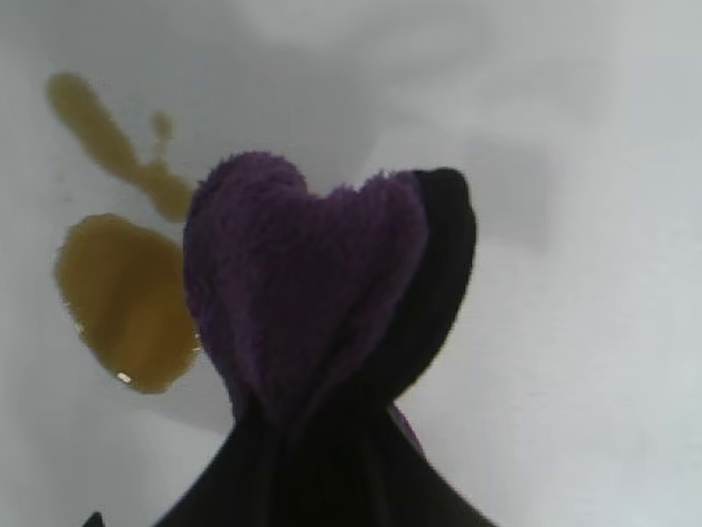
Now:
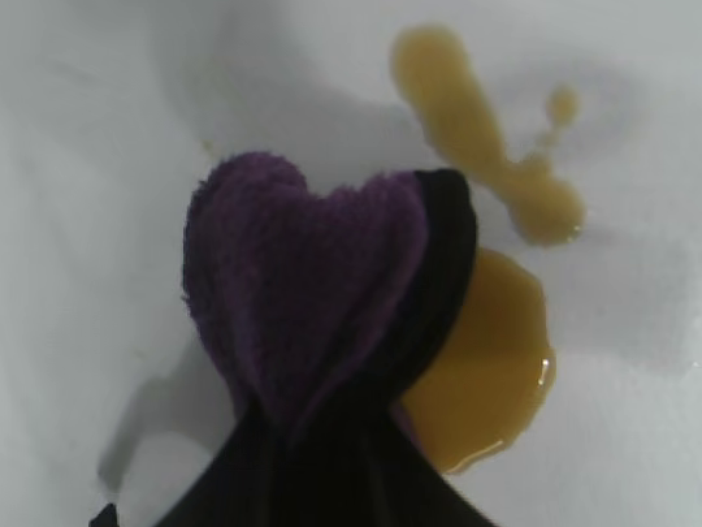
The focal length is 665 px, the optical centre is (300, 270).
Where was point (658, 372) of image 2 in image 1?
hidden
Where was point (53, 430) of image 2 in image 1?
out of view
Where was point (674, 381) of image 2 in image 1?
hidden
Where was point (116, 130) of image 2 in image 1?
out of view
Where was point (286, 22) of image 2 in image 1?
out of view
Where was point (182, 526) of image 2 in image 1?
on the gripper
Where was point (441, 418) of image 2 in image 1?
[129, 351]
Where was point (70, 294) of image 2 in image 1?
out of view
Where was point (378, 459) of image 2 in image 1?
on the gripper
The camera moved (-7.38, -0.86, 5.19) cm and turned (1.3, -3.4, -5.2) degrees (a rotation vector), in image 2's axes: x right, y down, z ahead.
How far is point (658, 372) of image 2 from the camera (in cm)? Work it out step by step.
Same point in image 1: hidden, so can't triangulate
Depth by eye ≈ 13.6 cm
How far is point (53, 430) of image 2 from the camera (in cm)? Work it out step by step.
Same point in image 1: out of view, so can't triangulate
Depth by eye ≈ 19.2 cm
